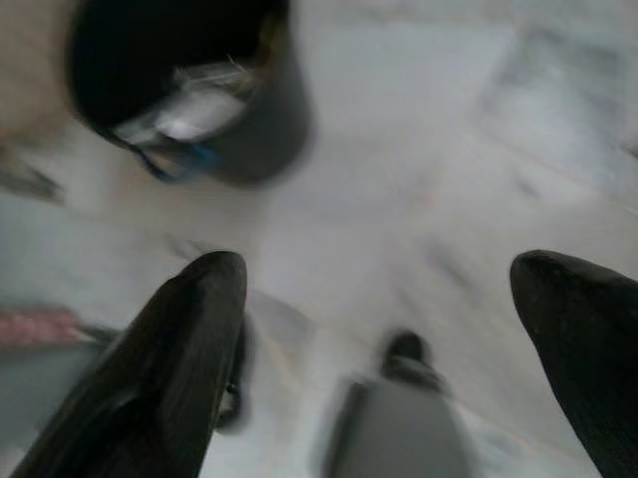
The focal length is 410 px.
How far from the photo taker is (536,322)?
0.295 ft

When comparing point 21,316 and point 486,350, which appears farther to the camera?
point 21,316

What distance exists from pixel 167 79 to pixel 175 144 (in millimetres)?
243

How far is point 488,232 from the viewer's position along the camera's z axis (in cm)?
63.5

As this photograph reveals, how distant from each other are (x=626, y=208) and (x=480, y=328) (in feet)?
0.93

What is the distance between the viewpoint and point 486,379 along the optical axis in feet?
1.98

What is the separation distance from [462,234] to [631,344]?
23.90 inches

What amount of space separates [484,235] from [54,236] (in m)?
0.84

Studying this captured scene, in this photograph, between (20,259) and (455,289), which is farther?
(20,259)

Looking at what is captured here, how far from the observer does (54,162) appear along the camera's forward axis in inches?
33.82

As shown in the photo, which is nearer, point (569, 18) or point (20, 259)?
point (569, 18)

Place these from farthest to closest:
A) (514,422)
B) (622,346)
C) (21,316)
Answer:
(21,316)
(514,422)
(622,346)

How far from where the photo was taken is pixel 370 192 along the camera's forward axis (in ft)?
2.21

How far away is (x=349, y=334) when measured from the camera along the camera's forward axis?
0.65m

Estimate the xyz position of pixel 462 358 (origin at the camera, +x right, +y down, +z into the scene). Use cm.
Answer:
(22.2, 18.9, 61.3)

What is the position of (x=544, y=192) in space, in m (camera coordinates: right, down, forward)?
(0.359, -0.064, 0.631)

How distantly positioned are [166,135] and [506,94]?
1.755 ft

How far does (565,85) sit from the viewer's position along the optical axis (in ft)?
2.12

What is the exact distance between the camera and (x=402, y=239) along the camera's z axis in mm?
654

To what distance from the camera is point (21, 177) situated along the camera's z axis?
87.5 centimetres

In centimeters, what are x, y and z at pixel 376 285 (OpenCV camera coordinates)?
(9.7, 8.3, 65.0)

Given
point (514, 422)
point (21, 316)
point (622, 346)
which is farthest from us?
point (21, 316)

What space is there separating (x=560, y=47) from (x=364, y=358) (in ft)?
1.94
